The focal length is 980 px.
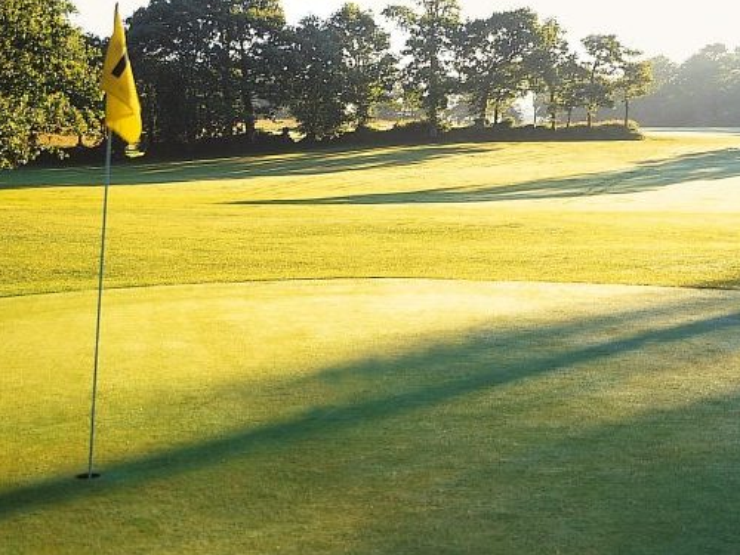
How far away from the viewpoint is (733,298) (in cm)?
1030

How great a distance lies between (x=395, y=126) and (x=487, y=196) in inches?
1429

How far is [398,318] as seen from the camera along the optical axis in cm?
872

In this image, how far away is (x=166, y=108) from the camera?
2636 inches

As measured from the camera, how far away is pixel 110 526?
4003mm

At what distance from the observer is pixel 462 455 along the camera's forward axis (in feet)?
16.1

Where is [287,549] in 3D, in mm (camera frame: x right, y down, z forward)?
(-308, 1023, 3696)

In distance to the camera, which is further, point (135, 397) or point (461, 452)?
point (135, 397)

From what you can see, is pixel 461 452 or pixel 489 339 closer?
pixel 461 452

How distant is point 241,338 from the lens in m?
7.84

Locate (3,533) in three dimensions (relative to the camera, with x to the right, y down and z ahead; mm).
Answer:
(-1447, 1013, 3928)

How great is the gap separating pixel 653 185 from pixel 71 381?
33.8 metres

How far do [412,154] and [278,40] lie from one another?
55.5ft

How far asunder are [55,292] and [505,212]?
16.2 meters

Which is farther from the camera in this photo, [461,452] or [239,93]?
[239,93]

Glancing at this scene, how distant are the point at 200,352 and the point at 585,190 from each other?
31.2m

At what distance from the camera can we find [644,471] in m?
4.55

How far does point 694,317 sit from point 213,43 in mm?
63685

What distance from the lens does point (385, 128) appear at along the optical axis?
72.5 metres

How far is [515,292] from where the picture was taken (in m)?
10.6

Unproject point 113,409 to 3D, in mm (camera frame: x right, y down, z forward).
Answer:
(-1510, 776, 5831)

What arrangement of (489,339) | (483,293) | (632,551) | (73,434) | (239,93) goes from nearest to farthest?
(632,551) → (73,434) → (489,339) → (483,293) → (239,93)

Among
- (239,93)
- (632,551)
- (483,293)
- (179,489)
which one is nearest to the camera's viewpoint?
(632,551)
